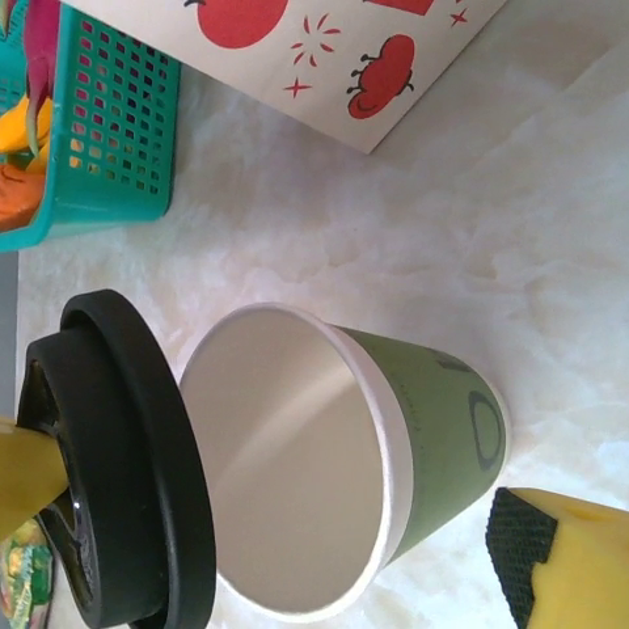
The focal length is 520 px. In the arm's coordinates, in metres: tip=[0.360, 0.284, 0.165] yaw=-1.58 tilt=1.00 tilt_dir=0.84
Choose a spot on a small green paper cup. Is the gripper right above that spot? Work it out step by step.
Small green paper cup: pixel (336, 465)
Going straight down, the gripper lands at: (400, 481)
Gap right in the image ≈ -0.054 m
Gap up in the image ≈ -0.005 m (as if seen from straight overhead; perspective puts the point's pixel above the landing spot)
Image right, in the arm's axes = (cos(yaw), sin(yaw)) = (cos(-1.58), sin(-1.58)) = (-0.009, -1.000)
Image up, in the arm's axes = (-sin(yaw), cos(yaw)) = (1.000, -0.009)
Move = gap right × image right + gap up × image up = -0.054 × (-0.009, -1.000) + (-0.005) × (1.000, -0.009) = (-0.005, 0.054) m
New position = tip + move = (0.360, 0.284) + (-0.005, 0.054) = (0.355, 0.338) m
Length of the move = √((-0.005)² + 0.054²) = 0.054 m
Lined up (within 0.02 m)? 0.054 ≥ 0.02, so no
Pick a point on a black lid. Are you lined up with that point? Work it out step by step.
Black lid: pixel (131, 536)
Going straight down, the gripper lands at: (400, 481)
Gap right in the image ≈ -0.020 m
Gap up in the image ≈ -0.005 m
Image right, in the arm's axes = (cos(yaw), sin(yaw)) = (cos(-1.58), sin(-1.58)) = (-0.009, -1.000)
Image up, in the arm's axes = (-sin(yaw), cos(yaw)) = (1.000, -0.009)
Move = gap right × image right + gap up × image up = -0.020 × (-0.009, -1.000) + (-0.005) × (1.000, -0.009) = (-0.005, 0.020) m
New position = tip + move = (0.360, 0.284) + (-0.005, 0.020) = (0.355, 0.304) m
Length of the move = √((-0.005)² + 0.020²) = 0.021 m
Lined up (within 0.02 m)? 0.021 ≥ 0.02, so no
